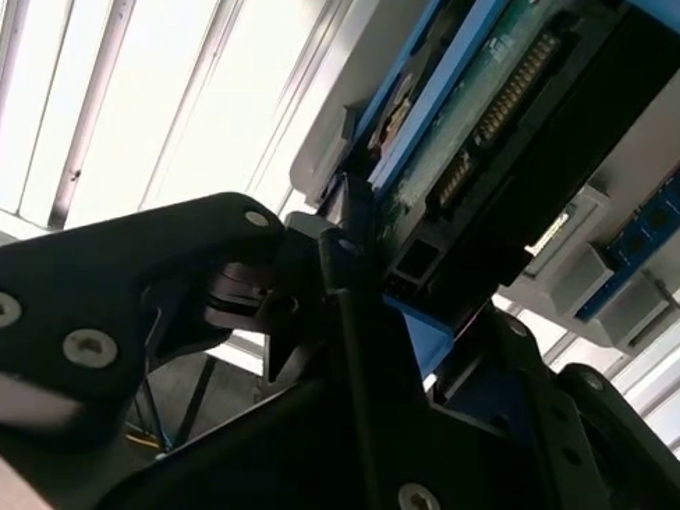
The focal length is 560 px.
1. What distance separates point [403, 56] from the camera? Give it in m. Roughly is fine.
Somewhere near 0.20m.
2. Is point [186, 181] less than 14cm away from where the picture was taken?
No
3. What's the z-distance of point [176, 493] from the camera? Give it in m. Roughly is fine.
Looks like 0.06m.
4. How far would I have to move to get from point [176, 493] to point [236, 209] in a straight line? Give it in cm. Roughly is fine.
Around 6cm, point to point.
